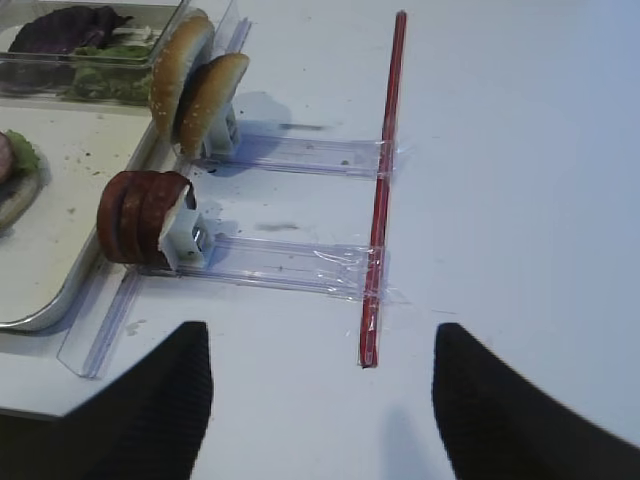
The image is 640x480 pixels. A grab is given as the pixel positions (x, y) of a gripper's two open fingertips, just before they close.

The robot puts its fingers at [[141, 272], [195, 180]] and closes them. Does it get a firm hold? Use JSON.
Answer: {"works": true}

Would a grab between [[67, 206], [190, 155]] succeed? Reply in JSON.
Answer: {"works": false, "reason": "misses"}

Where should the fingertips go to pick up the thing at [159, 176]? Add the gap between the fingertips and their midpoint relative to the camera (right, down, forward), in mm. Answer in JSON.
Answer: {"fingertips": [[83, 253], [215, 196]], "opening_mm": 90, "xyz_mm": [-113, -1, 326]}

